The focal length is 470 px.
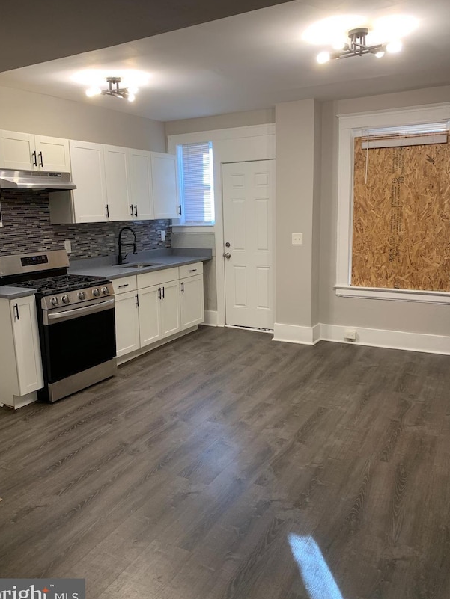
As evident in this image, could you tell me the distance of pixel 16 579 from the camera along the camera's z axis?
188cm

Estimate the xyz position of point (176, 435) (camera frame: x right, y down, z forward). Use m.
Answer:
(-0.32, 0.89, 3.07)

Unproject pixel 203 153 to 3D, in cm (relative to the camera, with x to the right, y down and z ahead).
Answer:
(-26, -175, 558)

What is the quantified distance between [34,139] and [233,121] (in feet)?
7.64

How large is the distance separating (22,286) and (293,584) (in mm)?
2859

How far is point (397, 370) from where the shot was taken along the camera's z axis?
4151 mm

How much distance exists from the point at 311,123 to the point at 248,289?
6.39 feet

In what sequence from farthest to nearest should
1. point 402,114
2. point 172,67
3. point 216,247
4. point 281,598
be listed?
point 216,247
point 402,114
point 172,67
point 281,598

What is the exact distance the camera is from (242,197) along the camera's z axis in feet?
17.4

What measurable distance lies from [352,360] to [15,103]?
3.75m

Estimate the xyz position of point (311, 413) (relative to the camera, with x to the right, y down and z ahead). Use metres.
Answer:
(0.61, 0.82, 3.34)

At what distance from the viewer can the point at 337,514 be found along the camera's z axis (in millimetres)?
2263

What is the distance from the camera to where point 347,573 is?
1.89 m

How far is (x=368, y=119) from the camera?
4.53m

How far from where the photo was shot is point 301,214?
477cm

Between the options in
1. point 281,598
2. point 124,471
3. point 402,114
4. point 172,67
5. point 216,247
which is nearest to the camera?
point 281,598

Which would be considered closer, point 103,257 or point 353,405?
point 353,405

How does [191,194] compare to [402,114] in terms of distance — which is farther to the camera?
[191,194]

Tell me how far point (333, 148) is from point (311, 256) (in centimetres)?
112

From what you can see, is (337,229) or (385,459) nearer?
(385,459)

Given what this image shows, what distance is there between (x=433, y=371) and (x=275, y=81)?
111 inches

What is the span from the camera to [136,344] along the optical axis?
4510 mm

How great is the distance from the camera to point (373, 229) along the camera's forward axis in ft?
15.5
